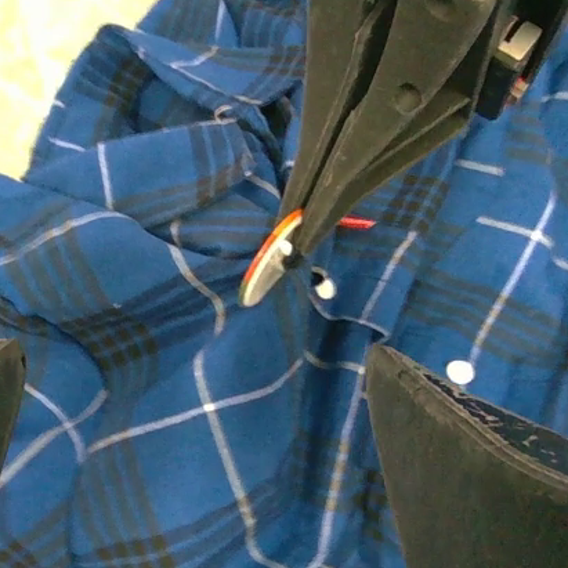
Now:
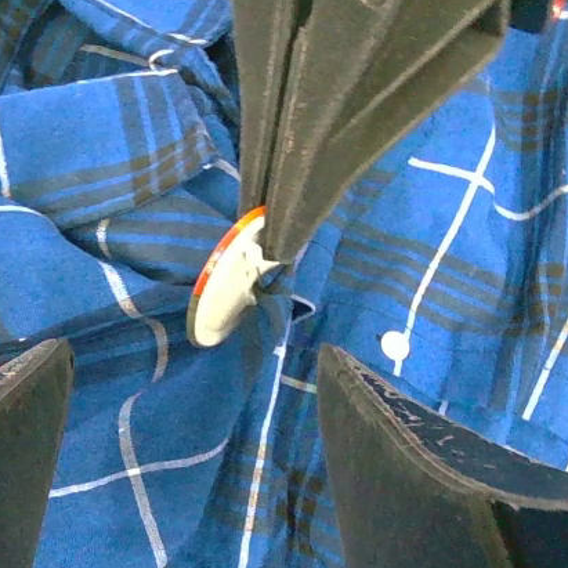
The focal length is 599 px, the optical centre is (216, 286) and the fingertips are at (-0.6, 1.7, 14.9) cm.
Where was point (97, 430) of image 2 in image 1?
[180, 375]
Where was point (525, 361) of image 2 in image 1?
out of view
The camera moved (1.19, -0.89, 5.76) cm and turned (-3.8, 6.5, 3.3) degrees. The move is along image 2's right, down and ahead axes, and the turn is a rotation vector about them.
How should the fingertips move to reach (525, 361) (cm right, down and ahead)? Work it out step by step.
Match in image 1: out of view, so can't triangulate
Depth by eye ≈ 24.3 cm
Right of the camera ≈ 12.7 cm
Down from the camera ≈ 3.1 cm
Offset = (right, down, depth) - fingertips = (12.7, 3.1, 24.3) - (-0.6, 1.7, 14.9) = (13.3, 1.4, 9.4) cm
Would the fingertips close on that exact spot? no
